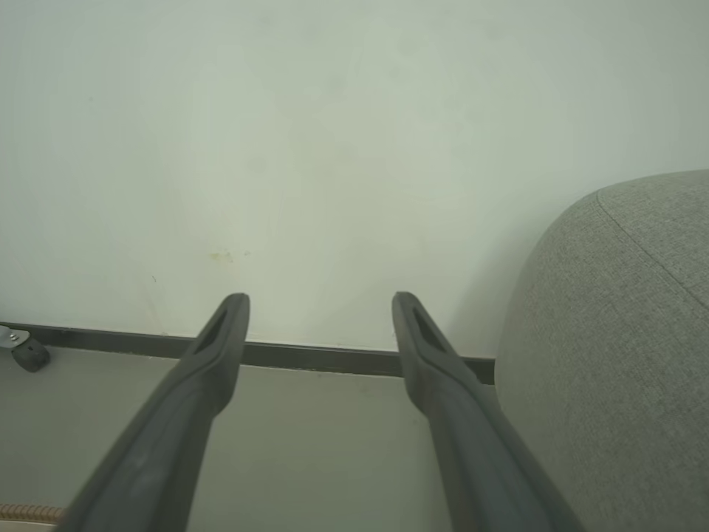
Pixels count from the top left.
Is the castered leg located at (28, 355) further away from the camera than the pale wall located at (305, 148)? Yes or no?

yes

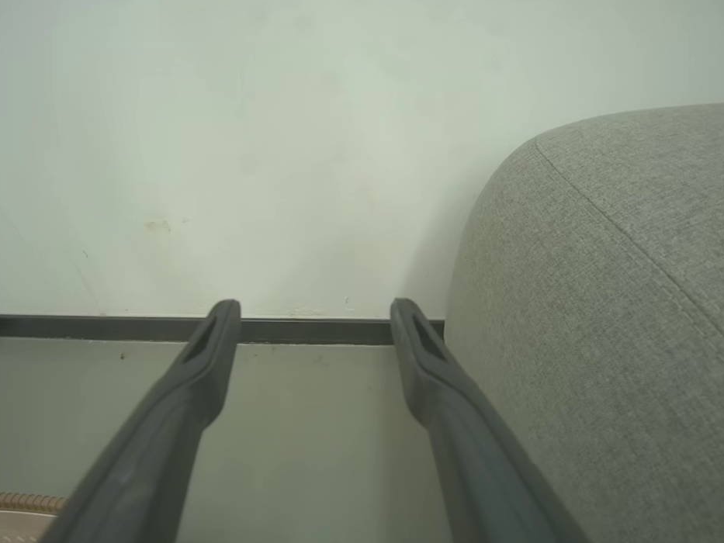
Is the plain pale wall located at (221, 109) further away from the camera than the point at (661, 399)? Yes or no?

yes

